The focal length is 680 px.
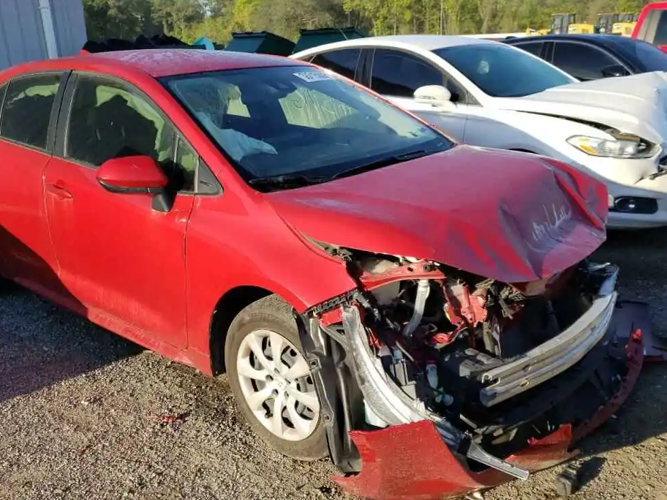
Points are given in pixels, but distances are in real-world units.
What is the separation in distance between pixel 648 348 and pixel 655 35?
24.2 feet

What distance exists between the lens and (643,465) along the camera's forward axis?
3.05 meters

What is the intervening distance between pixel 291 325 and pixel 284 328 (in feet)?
0.17

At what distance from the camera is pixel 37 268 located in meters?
4.26

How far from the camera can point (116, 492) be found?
293 cm

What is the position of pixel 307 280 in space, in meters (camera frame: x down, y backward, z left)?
(0.13, -2.76, 0.11)

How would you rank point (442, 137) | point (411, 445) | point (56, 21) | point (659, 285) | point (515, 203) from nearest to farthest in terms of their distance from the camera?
point (411, 445) → point (515, 203) → point (442, 137) → point (659, 285) → point (56, 21)

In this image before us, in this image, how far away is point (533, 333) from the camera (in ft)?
10.0

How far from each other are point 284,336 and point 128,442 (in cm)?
107

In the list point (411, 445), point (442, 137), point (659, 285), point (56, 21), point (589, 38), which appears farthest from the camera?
point (56, 21)

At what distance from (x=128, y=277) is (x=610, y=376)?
8.15 ft

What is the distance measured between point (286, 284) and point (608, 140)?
145 inches

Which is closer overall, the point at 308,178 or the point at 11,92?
the point at 308,178

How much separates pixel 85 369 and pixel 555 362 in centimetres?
269

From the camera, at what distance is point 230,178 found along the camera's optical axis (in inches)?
123

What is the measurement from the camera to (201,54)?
13.4 feet

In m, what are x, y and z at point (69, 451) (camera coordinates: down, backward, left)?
(0.98, -3.22, 1.29)

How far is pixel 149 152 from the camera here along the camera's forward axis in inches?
138

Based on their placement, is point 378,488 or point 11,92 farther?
point 11,92

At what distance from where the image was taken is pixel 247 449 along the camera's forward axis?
3.23 meters

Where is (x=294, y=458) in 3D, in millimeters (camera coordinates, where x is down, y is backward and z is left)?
(970, -3111, 182)

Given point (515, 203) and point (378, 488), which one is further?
point (515, 203)

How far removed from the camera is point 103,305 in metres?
3.84
